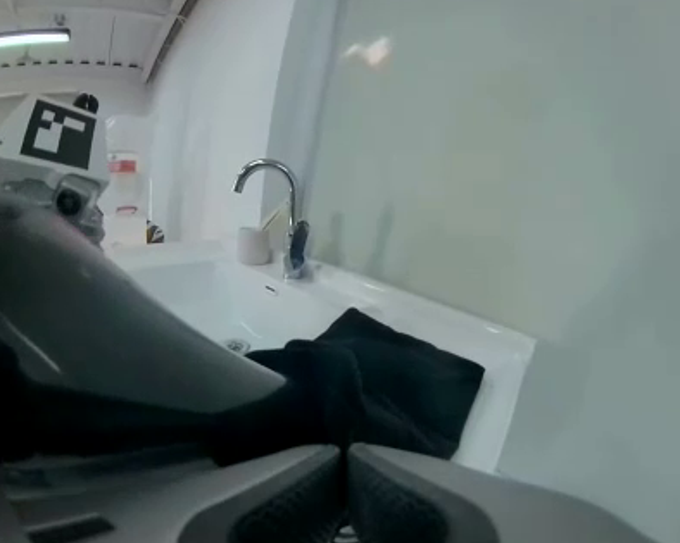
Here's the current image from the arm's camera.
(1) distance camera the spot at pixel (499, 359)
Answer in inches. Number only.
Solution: 13.4
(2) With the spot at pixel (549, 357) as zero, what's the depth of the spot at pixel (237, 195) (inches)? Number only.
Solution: 18.9
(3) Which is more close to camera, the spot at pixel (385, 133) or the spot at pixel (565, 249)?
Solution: spot at pixel (565, 249)
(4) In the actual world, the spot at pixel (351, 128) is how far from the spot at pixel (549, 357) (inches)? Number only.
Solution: 29.0
